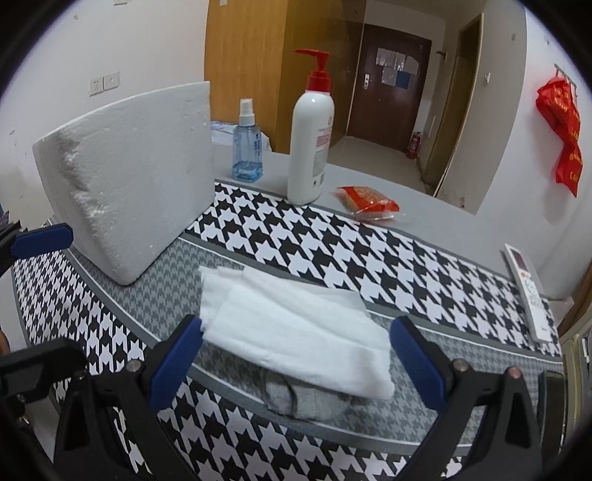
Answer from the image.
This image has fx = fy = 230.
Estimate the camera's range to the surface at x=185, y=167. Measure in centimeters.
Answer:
Depth: 20.3 centimeters.
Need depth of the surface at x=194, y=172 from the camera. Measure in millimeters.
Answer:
About 222 millimeters from the camera.
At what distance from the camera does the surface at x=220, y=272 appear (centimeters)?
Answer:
It's about 12.9 centimeters away.
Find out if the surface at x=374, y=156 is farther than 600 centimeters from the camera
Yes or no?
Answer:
no
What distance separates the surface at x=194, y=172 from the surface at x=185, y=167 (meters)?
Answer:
Roughly 0.019 meters.
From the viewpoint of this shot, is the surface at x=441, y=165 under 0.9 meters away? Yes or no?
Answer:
no
